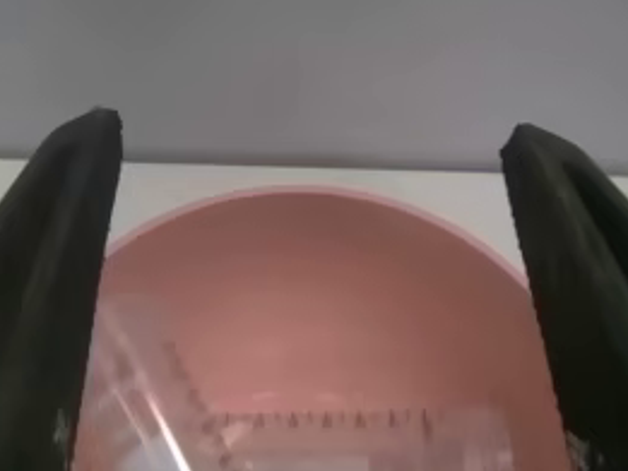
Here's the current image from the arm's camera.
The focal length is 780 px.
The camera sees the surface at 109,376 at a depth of 22.1 cm.
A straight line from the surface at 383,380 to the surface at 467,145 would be 11.5 cm long.
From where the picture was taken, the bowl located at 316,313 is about 24.9 cm away.
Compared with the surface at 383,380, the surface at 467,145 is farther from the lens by 7.0 cm.
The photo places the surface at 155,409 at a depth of 22.9 cm.
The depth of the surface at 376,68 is 28.6 cm.
